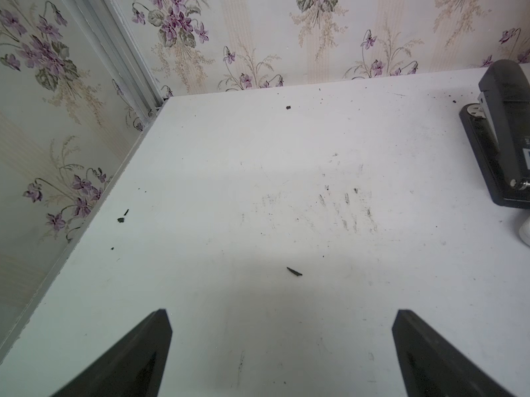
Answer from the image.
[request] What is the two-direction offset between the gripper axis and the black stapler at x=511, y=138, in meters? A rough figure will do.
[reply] 0.20 m to the right / 0.04 m up
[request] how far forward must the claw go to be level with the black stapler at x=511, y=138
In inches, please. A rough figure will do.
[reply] 5 in
